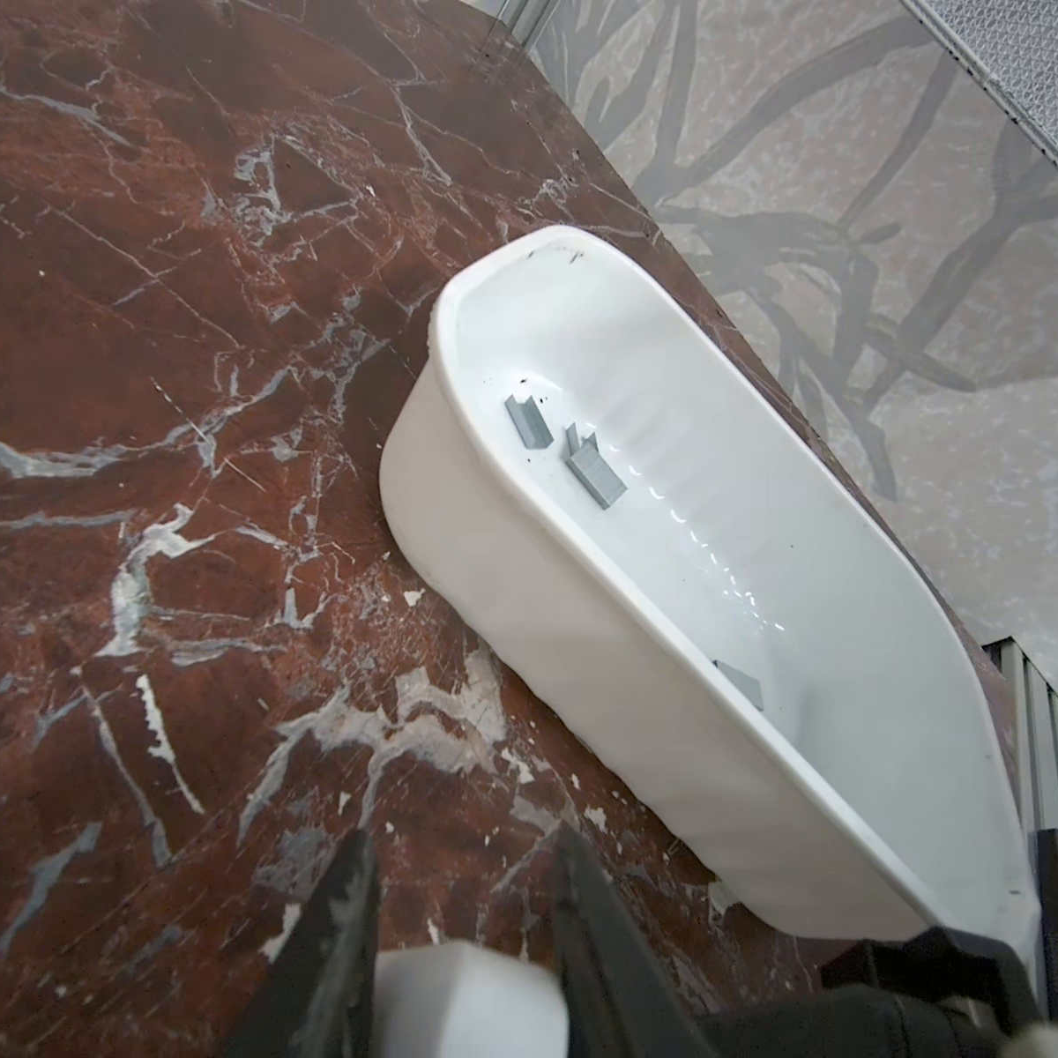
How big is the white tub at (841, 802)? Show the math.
Physical span ≈ 23.2 cm
Edges: (432, 315), (1025, 954)
Apparent span = √((1025 - 432)² + (954 - 315)²) = 872 px
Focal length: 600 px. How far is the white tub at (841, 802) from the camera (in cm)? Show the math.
Distance from the camera = focal length · physical span / apparent span = 600 · 23.2 / 872 = 16.0 cm
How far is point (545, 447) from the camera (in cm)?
26.2
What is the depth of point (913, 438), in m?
0.525
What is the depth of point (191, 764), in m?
0.134
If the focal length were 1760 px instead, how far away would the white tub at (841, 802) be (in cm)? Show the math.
Distance from the camera = focal length · physical span / apparent span = 1760 · 23.2 / 872 = 46.8 cm
